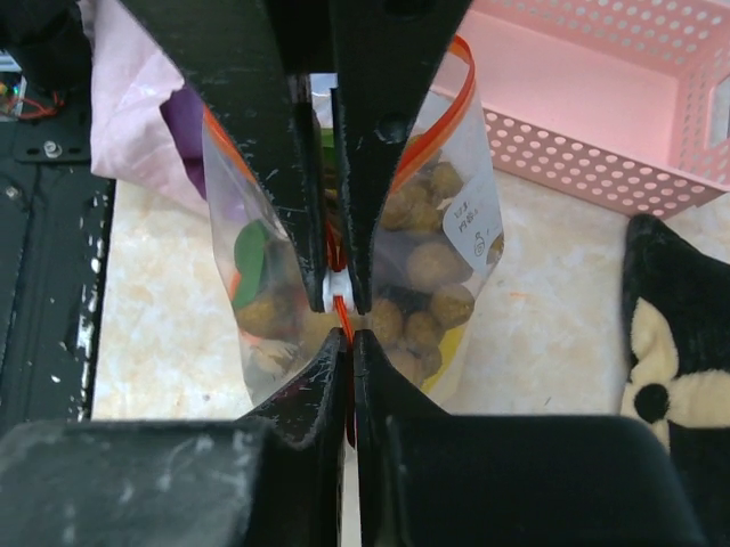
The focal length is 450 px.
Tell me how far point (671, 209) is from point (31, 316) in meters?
0.55

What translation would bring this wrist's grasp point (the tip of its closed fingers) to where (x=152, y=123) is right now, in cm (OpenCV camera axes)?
(-14.7, -12.9, 16.6)

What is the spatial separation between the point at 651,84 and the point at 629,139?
81mm

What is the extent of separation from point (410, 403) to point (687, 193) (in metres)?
0.40

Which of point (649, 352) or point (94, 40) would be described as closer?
point (649, 352)

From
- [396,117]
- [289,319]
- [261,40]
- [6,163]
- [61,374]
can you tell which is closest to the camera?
[261,40]

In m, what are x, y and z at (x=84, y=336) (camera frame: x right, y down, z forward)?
(-0.224, 0.048, 0.355)

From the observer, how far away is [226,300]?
1.227 ft

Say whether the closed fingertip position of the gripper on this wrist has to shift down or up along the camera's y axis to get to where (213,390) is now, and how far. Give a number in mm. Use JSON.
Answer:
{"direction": "down", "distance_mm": 69}

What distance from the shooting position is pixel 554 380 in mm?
373

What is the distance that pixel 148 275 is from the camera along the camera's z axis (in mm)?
376

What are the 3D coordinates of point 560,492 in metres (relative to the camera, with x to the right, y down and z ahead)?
(0.014, 0.015, 0.031)

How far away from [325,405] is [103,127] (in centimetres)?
35.1

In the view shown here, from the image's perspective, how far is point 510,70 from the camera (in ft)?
1.56

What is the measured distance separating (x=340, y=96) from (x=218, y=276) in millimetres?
319

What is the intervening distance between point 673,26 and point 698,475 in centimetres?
42.8

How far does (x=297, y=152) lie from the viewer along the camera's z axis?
0.326 feet

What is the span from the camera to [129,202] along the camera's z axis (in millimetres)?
396

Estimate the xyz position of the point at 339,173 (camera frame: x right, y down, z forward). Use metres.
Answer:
(-0.006, -0.025, 0.110)

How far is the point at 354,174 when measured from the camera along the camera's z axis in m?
0.11

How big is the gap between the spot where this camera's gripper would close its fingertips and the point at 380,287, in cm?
4.2

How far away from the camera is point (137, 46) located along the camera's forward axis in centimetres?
36.2

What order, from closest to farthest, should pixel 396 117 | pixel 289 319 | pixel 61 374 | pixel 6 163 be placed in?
pixel 396 117
pixel 289 319
pixel 61 374
pixel 6 163

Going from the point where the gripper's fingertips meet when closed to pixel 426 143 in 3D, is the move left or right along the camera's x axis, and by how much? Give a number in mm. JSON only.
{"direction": "right", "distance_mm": 25}

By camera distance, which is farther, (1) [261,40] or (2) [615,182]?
(2) [615,182]

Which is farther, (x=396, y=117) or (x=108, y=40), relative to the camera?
(x=108, y=40)

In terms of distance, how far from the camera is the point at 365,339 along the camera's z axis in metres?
0.13
